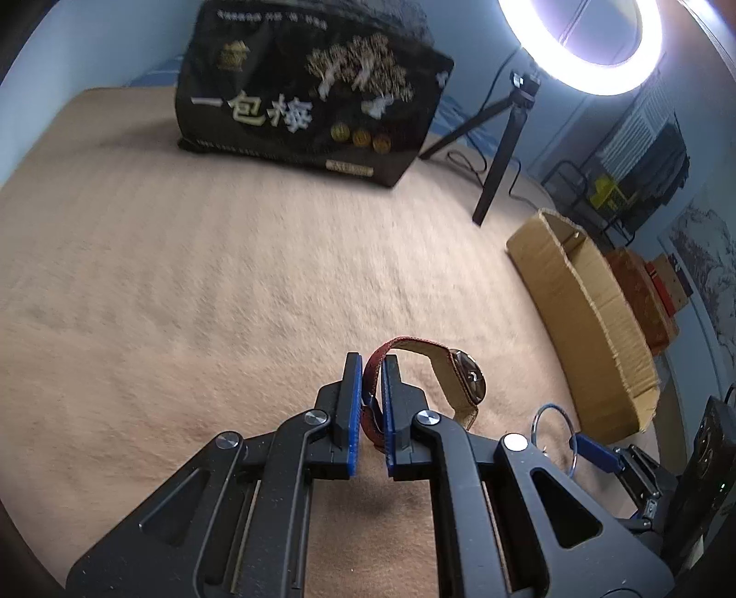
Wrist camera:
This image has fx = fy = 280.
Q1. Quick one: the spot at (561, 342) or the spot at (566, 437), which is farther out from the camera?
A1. spot at (561, 342)

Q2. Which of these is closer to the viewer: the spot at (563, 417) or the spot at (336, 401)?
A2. spot at (336, 401)

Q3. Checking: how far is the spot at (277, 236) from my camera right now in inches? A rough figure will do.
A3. 7

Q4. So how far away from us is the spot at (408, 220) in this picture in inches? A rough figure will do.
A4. 10

